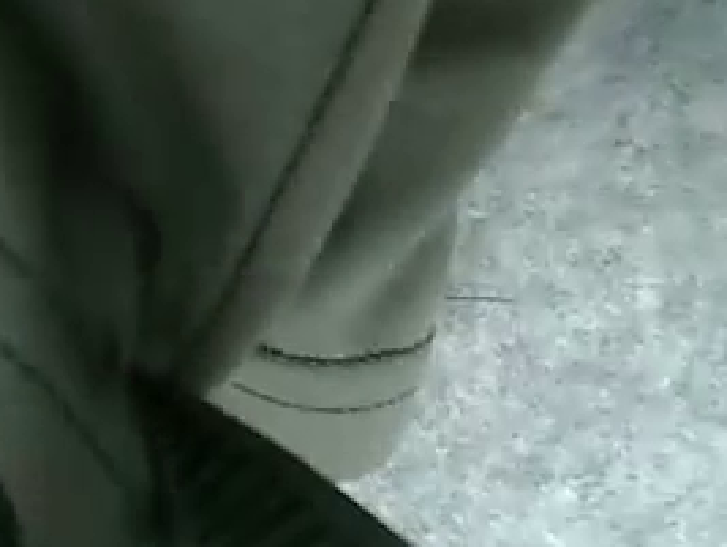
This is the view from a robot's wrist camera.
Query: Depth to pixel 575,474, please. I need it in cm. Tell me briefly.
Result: About 20.8 centimeters.
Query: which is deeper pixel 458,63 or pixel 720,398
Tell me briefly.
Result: Probably pixel 720,398.
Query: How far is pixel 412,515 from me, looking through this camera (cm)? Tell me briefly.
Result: Estimated at 20.8 centimeters.
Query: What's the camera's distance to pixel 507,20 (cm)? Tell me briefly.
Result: 15.4 centimeters, roughly.
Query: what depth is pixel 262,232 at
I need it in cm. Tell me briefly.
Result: Roughly 14.0 centimeters.
